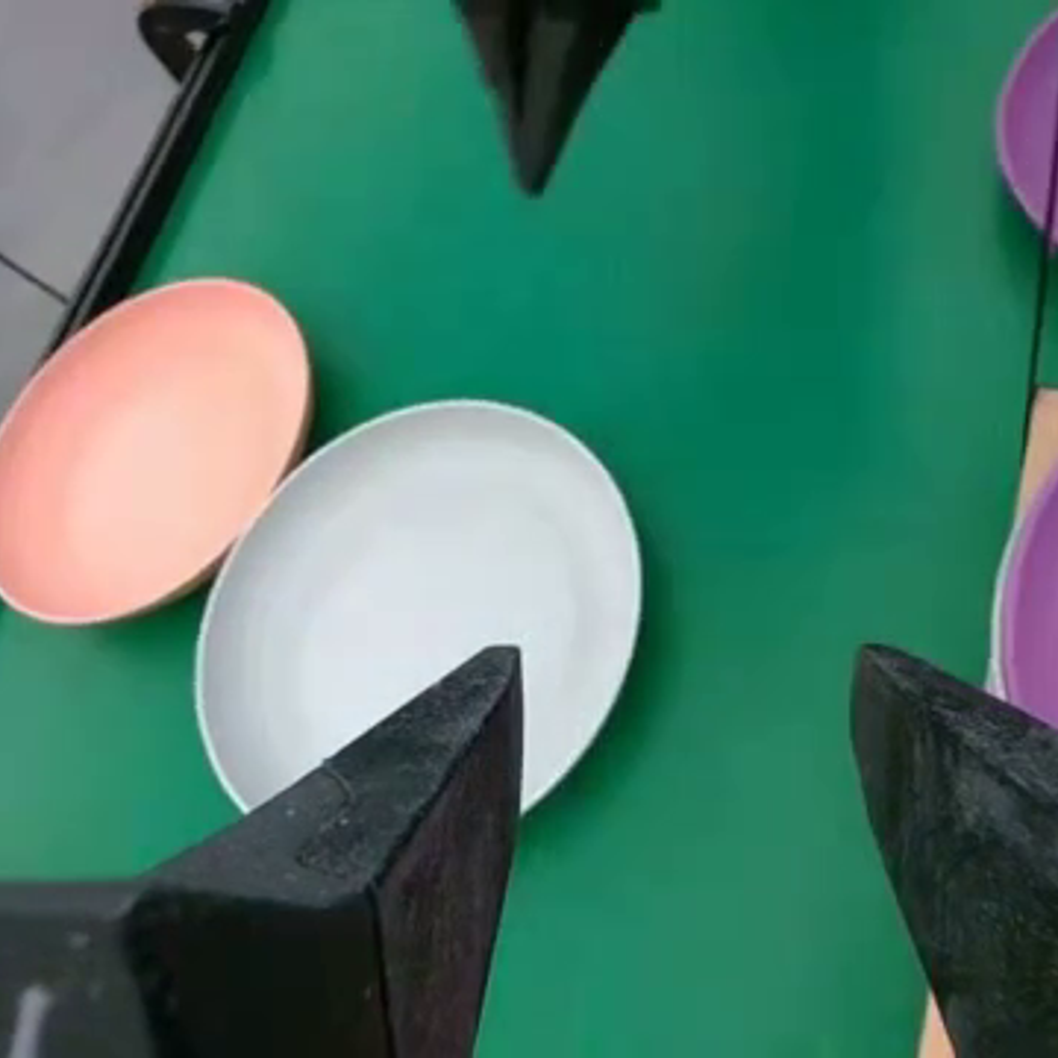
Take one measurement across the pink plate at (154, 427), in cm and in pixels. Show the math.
Physical span ≈ 19.7 cm
Opposite edges: (13, 607), (268, 295)
Span in pixels = √((268 - 13)² + (607 - 295)²) = 403 px
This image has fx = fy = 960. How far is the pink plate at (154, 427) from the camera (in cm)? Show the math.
Distance = focal length · physical span / span in pixels = 960 · 19.7 / 403 = 46.9 cm
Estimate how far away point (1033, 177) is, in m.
0.387
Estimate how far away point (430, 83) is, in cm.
56.7
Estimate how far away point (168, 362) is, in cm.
51.0
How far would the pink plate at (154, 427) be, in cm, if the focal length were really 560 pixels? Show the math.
Distance = focal length · physical span / span in pixels = 560 · 19.7 / 403 = 27.4 cm
